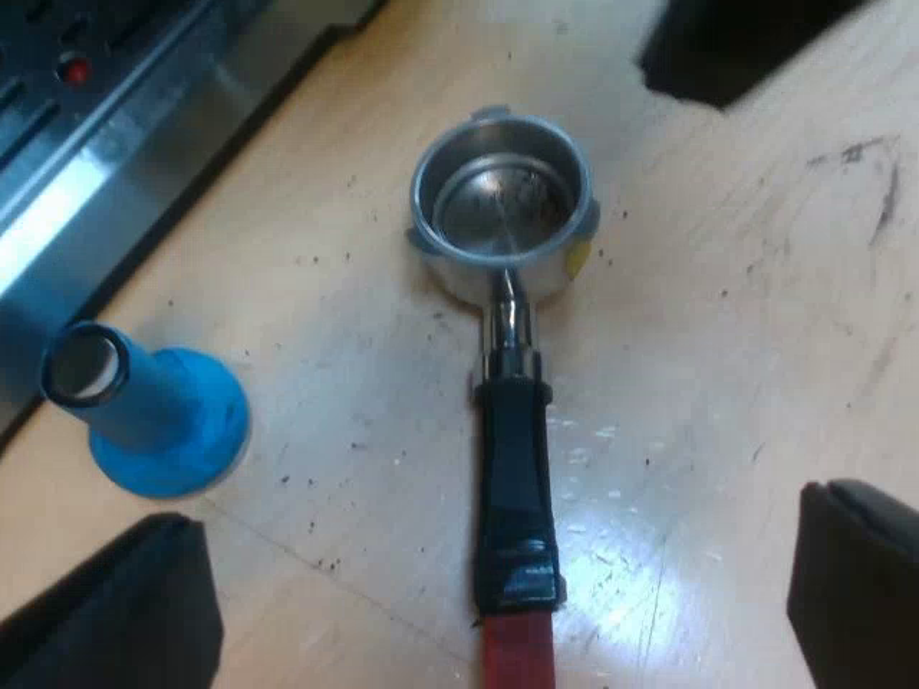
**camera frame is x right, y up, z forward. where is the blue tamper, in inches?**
(-3.6, -0.6, 10.0)

